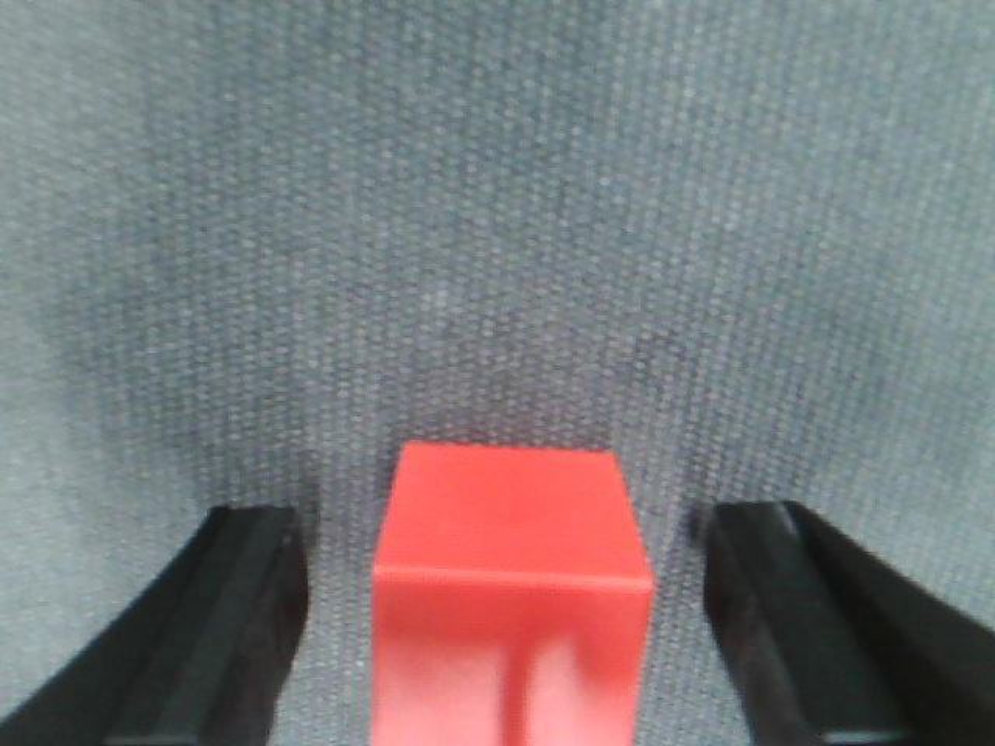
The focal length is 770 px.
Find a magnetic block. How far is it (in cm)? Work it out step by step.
Pixel: (513, 578)
Endpoints: (373, 594), (650, 597)
Size in the image = √((650 - 373)² + (597 - 594)²) = 277 px
Actual size ≈ 3.3 cm
Depth = focal length × actual size / size in the image = 770 × 3.3 / 277 = 9.2 cm
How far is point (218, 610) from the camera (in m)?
0.09
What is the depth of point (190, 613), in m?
0.09
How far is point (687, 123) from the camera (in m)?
0.10
